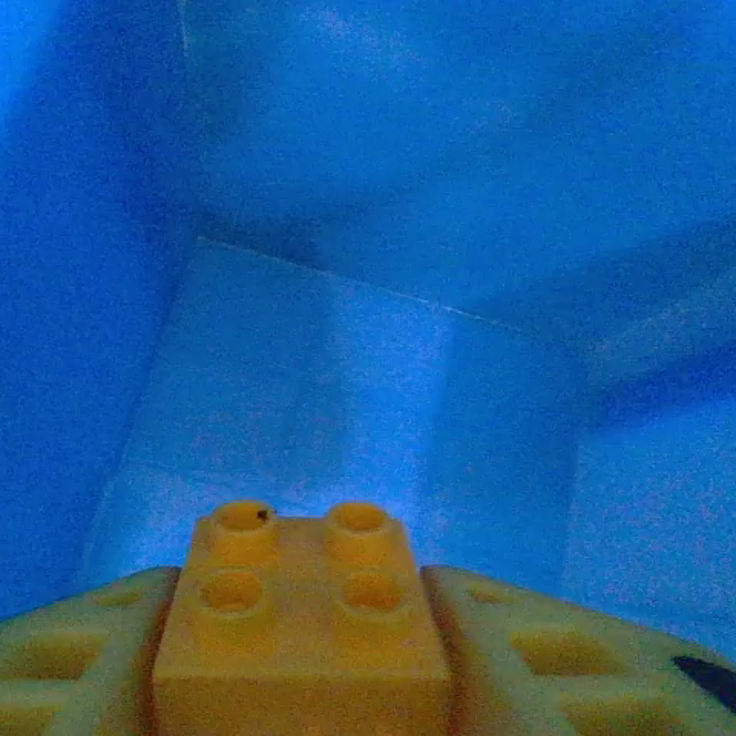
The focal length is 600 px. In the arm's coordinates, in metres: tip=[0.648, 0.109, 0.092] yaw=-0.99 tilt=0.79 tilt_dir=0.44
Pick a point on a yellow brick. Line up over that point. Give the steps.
Yellow brick: at (304, 621)
Going straight down, the gripper lands at: (301, 597)
Error right in the image ≈ -0.002 m
Error up in the image ≈ -0.002 m
Image right, in the arm's axes = (cos(yaw), sin(yaw)) = (cos(-0.99), sin(-0.99)) = (0.549, -0.836)
Image up, in the arm's axes = (-sin(yaw), cos(yaw)) = (0.836, 0.549)
Move = error right · image right + error up · image up = -0.002 · (0.549, -0.836) + (-0.002) · (0.836, 0.549) = (-0.003, 0.001) m
Goal = tip + move = (0.648, 0.109) + (-0.003, 0.001) = (0.645, 0.110) m
Distance to move = √((-0.003)² + 0.001²) = 0.003 m
Lined up before the move (within 0.02 m)? 0.003 < 0.02, so yes
